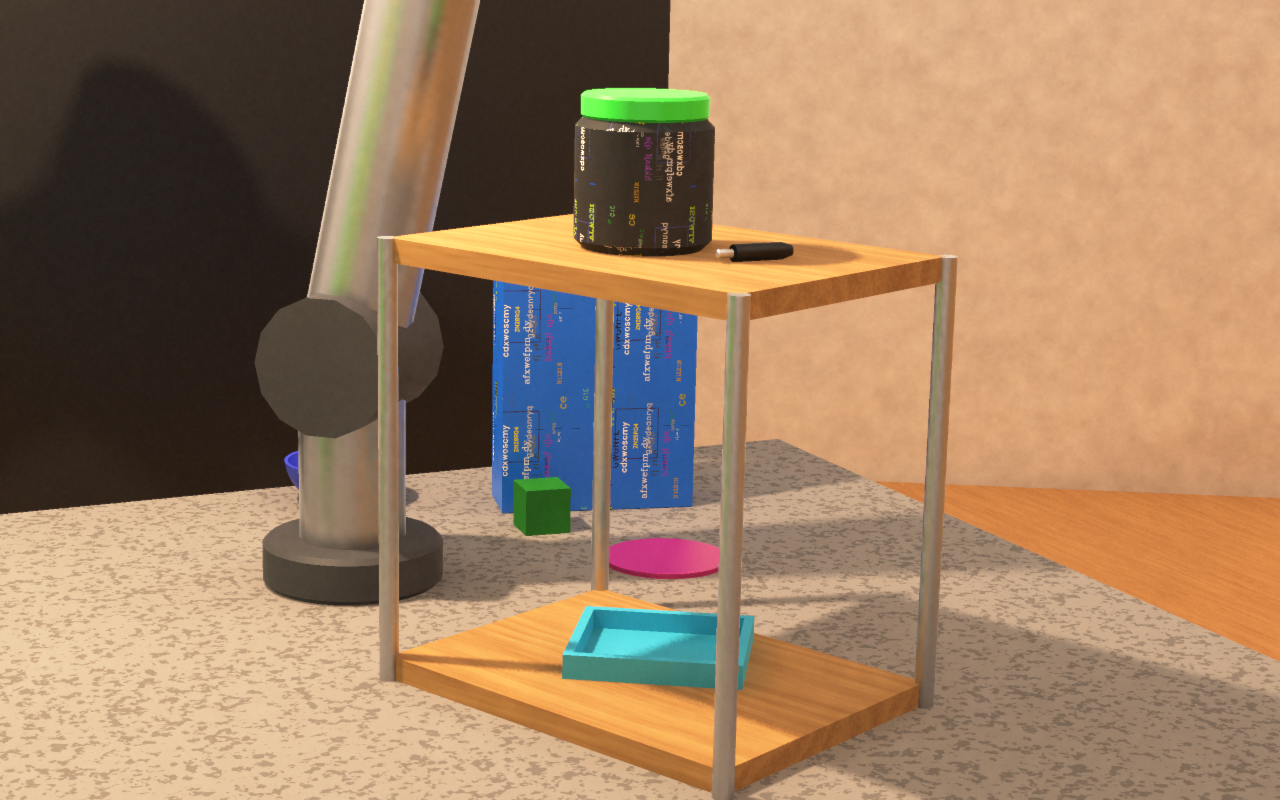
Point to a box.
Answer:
[562, 398]

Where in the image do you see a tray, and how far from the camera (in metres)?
[650,647], 1.428 metres

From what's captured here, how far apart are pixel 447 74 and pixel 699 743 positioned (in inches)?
20.51

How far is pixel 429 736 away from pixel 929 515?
0.343 metres

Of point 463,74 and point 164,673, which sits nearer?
point 164,673

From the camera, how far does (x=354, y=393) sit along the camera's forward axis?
1.530m

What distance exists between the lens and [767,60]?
4.960 meters

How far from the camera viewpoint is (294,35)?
208.9 centimetres

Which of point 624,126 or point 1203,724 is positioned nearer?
point 624,126

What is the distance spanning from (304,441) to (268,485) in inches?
24.17

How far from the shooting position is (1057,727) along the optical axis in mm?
1352

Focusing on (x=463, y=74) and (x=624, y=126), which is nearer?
(x=624, y=126)

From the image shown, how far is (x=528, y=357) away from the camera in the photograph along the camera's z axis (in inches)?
70.35

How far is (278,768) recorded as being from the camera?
1260 mm

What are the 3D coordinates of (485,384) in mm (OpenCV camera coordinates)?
(-163, -16, 2257)

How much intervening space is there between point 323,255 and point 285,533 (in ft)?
0.728

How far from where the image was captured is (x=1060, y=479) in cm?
511.6

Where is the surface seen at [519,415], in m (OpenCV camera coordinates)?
(-0.101, 0.013, 1.796)

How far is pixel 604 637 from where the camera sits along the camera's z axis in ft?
4.745
